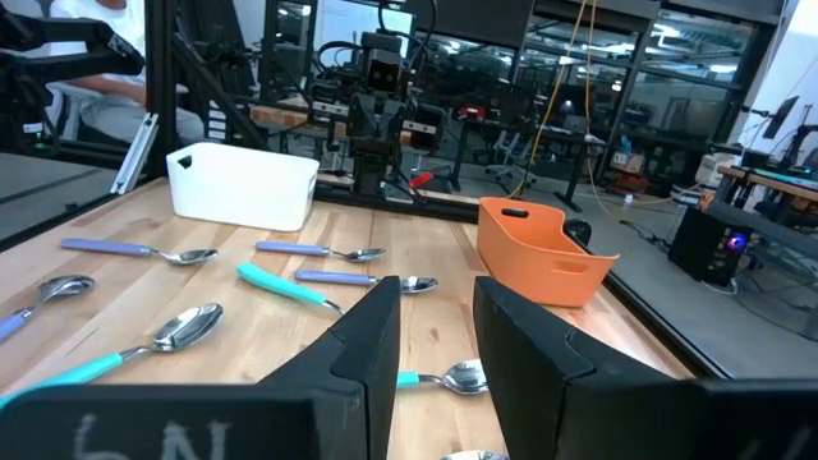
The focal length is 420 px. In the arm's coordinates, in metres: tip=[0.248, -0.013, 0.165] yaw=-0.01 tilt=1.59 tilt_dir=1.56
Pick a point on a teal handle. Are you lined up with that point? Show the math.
Teal handle: pixel (253, 275)
Spot straight below the gripper: below the picture
Error right in the picture ≈ -0.134 m
Error up in the picture ≈ 0.275 m
Picture right, in the arm's axes = (cos(yaw), sin(yaw)) = (cos(-0.01), sin(-0.01)) = (1.000, -0.010)
Picture up, in the arm's axes = (-sin(yaw), cos(yaw)) = (0.010, 1.000)
Move = error right × picture right + error up × picture up = -0.134 × (1.000, -0.010) + 0.275 × (0.010, 1.000) = (-0.131, 0.276) m
Goal = tip + move = (0.248, -0.013) + (-0.131, 0.276) = (0.117, 0.263) m
Length of the move = √((-0.131)² + 0.276²) = 0.306 m
Lined up (within 0.02 m)? 0.306 ≥ 0.02, so no
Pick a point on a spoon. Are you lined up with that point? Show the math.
Spoon: pixel (60, 286)
Spot straight below the gripper: below the picture
Error right in the picture ≈ -0.280 m
Error up in the picture ≈ 0.218 m
Picture right, in the arm's axes = (cos(yaw), sin(yaw)) = (cos(-0.01), sin(-0.01)) = (1.000, -0.010)
Picture up, in the arm's axes = (-sin(yaw), cos(yaw)) = (0.010, 1.000)
Move = error right × picture right + error up × picture up = -0.280 × (1.000, -0.010) + 0.218 × (0.010, 1.000) = (-0.278, 0.221) m
Goal = tip + move = (0.248, -0.013) + (-0.278, 0.221) = (-0.030, 0.208) m
Length of the move = √((-0.278)² + 0.221²) = 0.355 m
Lined up (within 0.02 m)? 0.355 ≥ 0.02, so no
